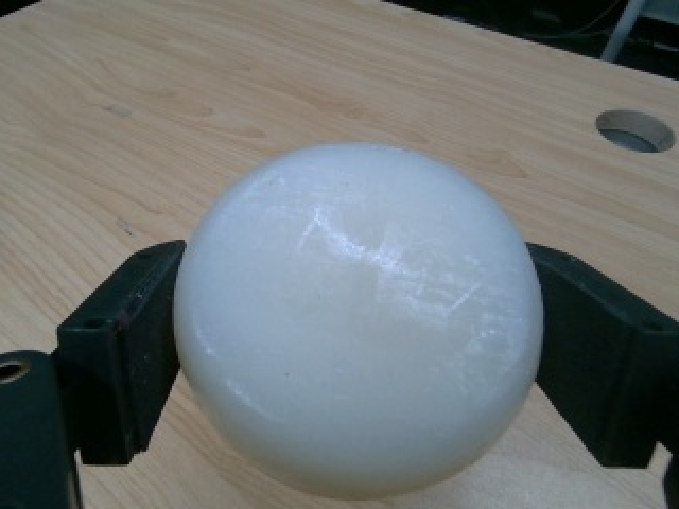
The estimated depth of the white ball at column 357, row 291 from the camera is 74 mm.
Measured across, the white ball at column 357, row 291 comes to 63 mm.
